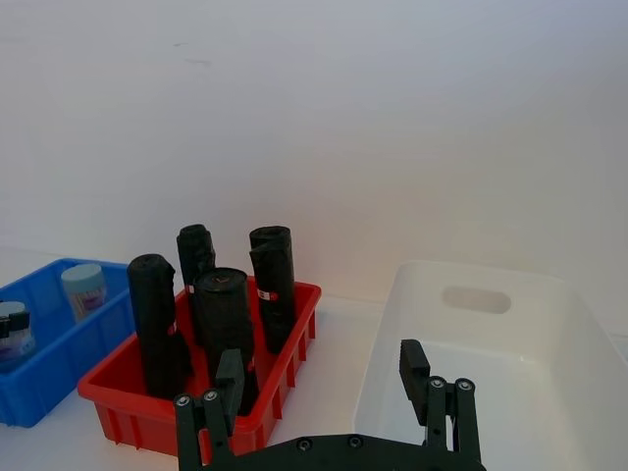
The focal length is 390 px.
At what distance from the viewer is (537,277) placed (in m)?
0.433

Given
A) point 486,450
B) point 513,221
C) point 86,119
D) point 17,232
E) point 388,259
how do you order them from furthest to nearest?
point 17,232, point 86,119, point 388,259, point 513,221, point 486,450

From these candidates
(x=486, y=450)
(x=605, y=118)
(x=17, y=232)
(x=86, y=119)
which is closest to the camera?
(x=486, y=450)

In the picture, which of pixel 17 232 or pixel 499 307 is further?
pixel 17 232

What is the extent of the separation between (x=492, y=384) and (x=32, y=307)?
2.019ft

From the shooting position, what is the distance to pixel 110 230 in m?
0.710

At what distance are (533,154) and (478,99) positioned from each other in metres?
0.095

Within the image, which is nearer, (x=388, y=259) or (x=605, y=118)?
(x=605, y=118)

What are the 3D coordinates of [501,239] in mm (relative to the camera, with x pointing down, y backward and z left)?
(5, -515, -253)

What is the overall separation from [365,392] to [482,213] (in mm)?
321

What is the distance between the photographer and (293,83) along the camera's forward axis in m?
0.519

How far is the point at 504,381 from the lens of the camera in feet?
1.430

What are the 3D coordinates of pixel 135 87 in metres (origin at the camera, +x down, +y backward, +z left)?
(-0.227, -0.587, 0.270)

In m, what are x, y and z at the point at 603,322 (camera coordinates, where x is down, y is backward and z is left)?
(0.117, -0.519, -0.395)

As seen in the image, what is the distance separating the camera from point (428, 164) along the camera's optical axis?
0.507m

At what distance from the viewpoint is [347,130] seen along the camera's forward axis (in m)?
0.521

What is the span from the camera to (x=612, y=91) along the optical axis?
0.421 m

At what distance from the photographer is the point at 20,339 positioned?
1.389 ft

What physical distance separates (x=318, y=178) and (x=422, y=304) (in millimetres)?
226

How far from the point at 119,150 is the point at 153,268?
370 mm

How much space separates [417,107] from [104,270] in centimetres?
49.8

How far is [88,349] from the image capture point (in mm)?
452

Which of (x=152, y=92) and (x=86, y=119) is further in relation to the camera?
(x=86, y=119)
